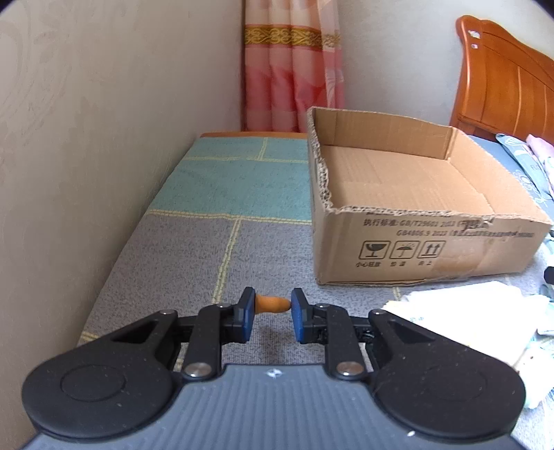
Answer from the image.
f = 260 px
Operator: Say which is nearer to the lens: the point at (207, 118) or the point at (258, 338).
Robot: The point at (258, 338)
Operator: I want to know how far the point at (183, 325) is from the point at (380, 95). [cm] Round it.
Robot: About 125 centimetres
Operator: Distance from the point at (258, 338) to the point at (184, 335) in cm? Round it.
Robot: About 9 centimetres
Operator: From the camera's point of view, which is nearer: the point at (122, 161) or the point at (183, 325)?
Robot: The point at (183, 325)
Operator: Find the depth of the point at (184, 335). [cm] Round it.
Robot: About 9 centimetres
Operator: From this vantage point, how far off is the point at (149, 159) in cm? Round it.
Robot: About 29 centimetres
